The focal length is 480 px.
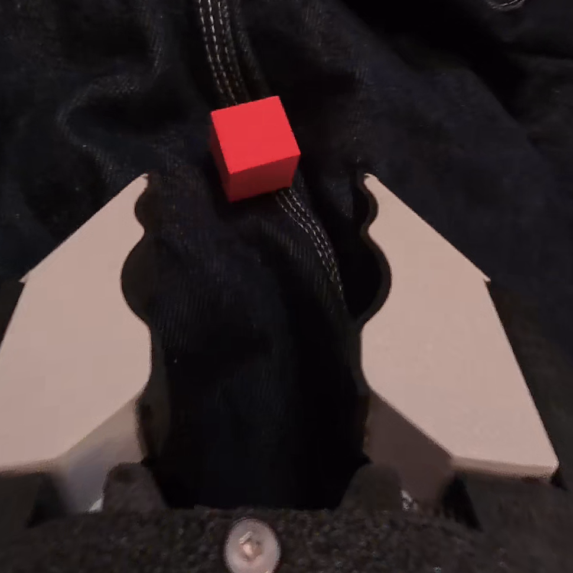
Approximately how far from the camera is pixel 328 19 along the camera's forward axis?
162 mm

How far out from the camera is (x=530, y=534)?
6.1 centimetres

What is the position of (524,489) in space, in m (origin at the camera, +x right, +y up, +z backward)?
(0.029, -0.024, -0.065)

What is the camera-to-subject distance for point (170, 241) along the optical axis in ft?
0.49

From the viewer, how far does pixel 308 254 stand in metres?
0.16

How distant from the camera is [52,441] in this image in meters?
0.07

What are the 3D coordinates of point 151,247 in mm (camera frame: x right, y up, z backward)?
(-43, 14, -148)

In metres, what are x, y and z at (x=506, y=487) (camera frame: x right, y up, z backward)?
(0.027, -0.024, -0.065)

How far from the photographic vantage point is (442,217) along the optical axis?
184 millimetres

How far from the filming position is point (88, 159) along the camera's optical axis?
0.473ft

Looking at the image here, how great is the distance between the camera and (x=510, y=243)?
19.1 centimetres

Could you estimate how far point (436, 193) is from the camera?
0.18 m
